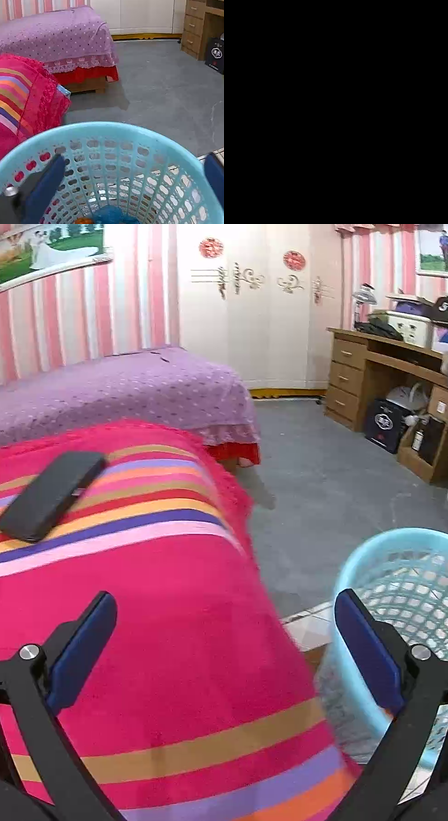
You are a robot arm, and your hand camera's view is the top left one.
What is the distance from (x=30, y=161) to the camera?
0.688ft

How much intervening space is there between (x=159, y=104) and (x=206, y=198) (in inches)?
40.20

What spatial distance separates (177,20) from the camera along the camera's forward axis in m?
2.303

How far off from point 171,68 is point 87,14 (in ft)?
2.946

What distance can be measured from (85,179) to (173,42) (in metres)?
2.477

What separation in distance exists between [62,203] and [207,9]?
1903 mm

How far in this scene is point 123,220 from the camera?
299mm

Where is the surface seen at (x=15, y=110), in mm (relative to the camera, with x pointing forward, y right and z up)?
(332, -199, 0)

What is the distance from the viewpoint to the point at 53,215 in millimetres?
258

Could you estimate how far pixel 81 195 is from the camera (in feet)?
0.951

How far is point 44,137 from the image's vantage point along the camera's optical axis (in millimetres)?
219

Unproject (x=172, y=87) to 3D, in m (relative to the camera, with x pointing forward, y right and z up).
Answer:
(1.303, 0.460, 0.189)

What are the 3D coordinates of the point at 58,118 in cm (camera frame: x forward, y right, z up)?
(47.6, -14.7, -1.7)

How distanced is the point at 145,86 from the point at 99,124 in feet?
3.756

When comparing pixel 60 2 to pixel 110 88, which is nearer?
pixel 110 88

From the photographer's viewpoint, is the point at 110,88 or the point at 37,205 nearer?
the point at 37,205

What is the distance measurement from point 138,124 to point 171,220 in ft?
2.551

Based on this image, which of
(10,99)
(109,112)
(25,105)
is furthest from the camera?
(109,112)

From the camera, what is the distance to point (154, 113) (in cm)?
106.5

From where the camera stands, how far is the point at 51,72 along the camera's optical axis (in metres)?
1.036

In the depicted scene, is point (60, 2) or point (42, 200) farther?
point (60, 2)

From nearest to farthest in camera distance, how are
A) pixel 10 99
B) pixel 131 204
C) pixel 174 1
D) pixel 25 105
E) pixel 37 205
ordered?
pixel 37 205 < pixel 131 204 < pixel 10 99 < pixel 25 105 < pixel 174 1

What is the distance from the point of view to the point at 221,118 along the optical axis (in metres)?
0.978
